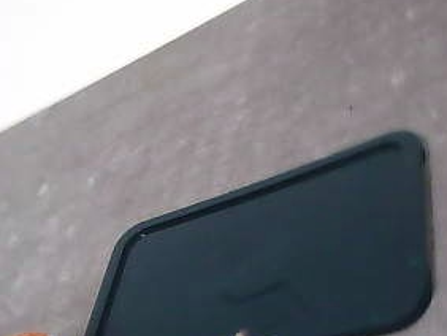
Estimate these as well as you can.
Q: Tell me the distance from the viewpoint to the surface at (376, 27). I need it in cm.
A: The surface at (376, 27) sits about 62.9 centimeters away.
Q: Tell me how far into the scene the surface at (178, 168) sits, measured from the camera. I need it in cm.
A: Its depth is about 65.0 centimeters.
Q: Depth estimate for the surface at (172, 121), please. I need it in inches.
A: That's 28.5 inches.
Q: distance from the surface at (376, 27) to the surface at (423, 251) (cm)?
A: Just about 27.3 centimeters.
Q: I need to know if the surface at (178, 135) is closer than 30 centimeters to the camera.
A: No.
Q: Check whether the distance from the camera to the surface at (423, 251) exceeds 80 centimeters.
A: No.
